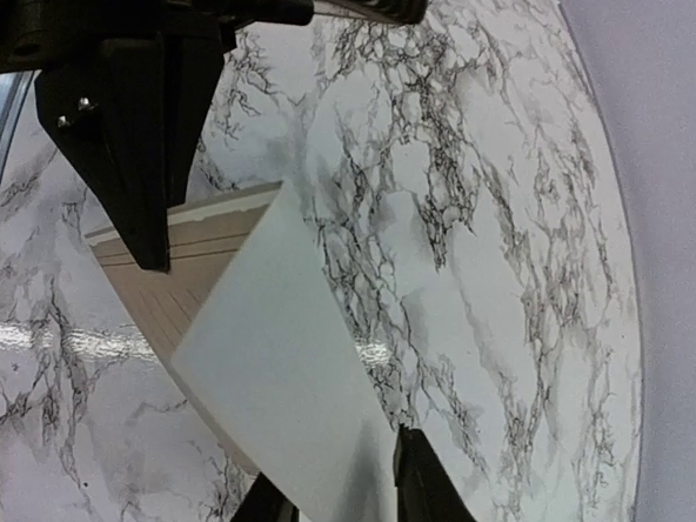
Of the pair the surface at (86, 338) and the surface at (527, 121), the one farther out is the surface at (527, 121).
